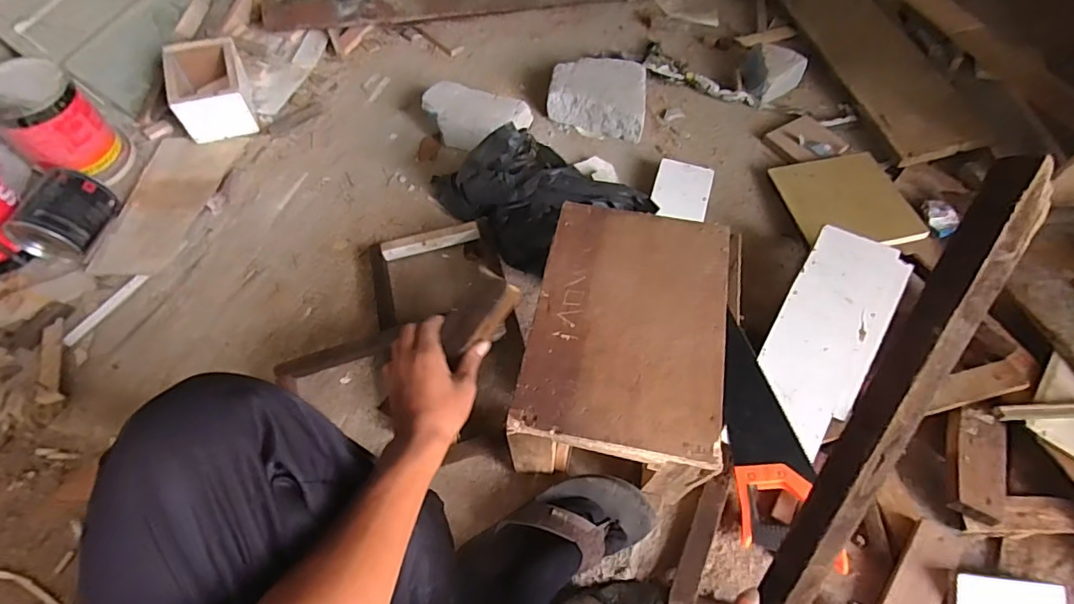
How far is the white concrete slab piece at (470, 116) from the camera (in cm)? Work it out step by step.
Edges: (421, 98), (530, 126)
True size ≈ 23.0 cm
Size in the image = √((530 - 421)² + (126 - 98)²) = 113 px
Focal length ≈ 520 px
Depth = focal length · true size / size in the image = 520 · 23.0 / 113 = 105.8 cm
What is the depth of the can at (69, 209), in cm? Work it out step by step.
Edges: (91, 177), (31, 255)
True size ≈ 16.6 cm
Size in the image = √((91 - 31)² + (255 - 177)²) = 98 px
Depth = focal length · true size / size in the image = 520 · 16.6 / 98 = 88.1 cm
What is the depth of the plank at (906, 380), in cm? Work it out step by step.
Edges: (1037, 156), (783, 603)
True size ≈ 31.9 cm
Size in the image = √((1037 - 783)² + (603 - 156)²) = 514 px
Depth = focal length · true size / size in the image = 520 · 31.9 / 514 = 32.3 cm
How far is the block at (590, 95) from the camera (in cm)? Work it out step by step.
Edges: (546, 99), (646, 99)
True size ≈ 21.3 cm
Size in the image = 646 - 546 = 100 px
Depth = focal length · true size / size in the image = 520 · 21.3 / 100 = 110.8 cm
